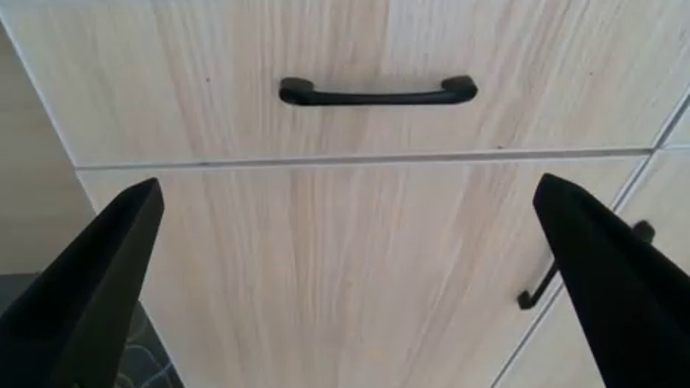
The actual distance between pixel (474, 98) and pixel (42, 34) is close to 295 mm.
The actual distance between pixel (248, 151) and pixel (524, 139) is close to 230 mm.
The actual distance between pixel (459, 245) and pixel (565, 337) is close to 354 mm.
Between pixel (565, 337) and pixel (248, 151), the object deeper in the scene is pixel (565, 337).
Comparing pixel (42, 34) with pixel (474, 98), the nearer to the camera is pixel (42, 34).
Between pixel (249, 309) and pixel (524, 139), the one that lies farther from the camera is pixel (249, 309).
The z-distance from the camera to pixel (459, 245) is 525 mm.
